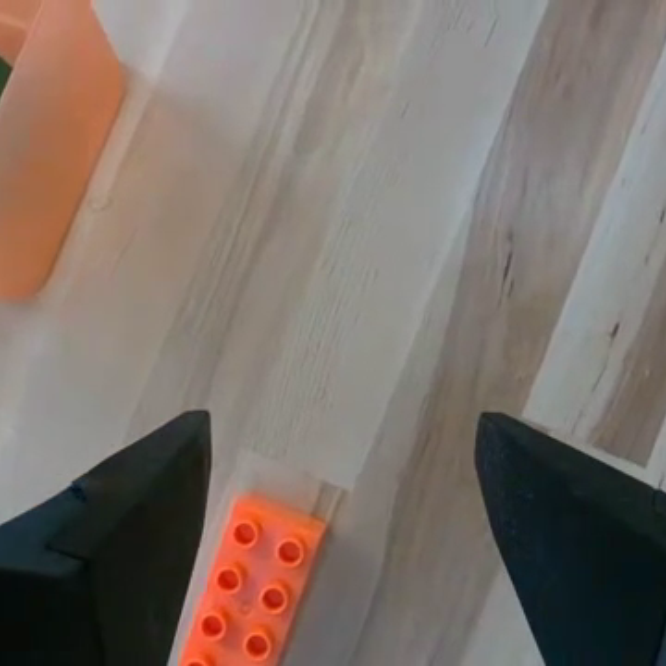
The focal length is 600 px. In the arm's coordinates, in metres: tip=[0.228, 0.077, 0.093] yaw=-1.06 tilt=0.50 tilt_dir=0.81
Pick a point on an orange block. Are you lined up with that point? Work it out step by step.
Orange block: pixel (250, 591)
Going straight down, the gripper lands at: (378, 428)
Error right in the picture: about -0.044 m
Error up in the picture: about -0.053 m
Picture right, in the arm's axes = (cos(yaw), sin(yaw)) = (cos(-1.06), sin(-1.06)) = (0.489, -0.872)
Picture up, in the arm's axes = (-sin(yaw), cos(yaw)) = (0.872, 0.489)
Move = error right * picture right + error up * picture up = -0.044 * (0.489, -0.872) + (-0.053) * (0.872, 0.489) = (-0.068, 0.012) m
Goal = tip + move = (0.228, 0.077) + (-0.068, 0.012) = (0.160, 0.089) m
Distance to move = sqrt((-0.068)^2 + 0.012^2) = 0.069 m
Lined up (within 0.02 m)? 0.069 >= 0.02, so no
